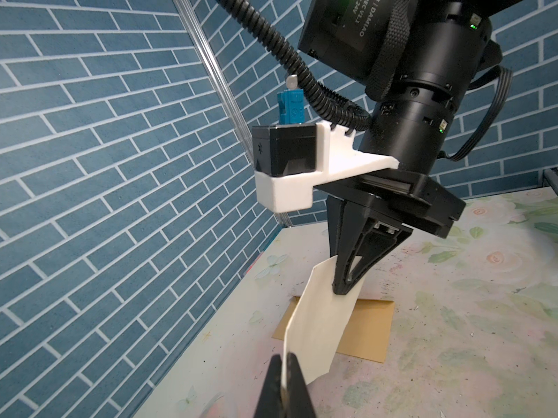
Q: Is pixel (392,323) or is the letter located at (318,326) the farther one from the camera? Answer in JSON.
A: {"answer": "pixel (392,323)"}
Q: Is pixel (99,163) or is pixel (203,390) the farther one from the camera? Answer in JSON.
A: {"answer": "pixel (99,163)"}
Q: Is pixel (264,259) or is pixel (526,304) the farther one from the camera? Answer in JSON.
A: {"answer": "pixel (264,259)"}
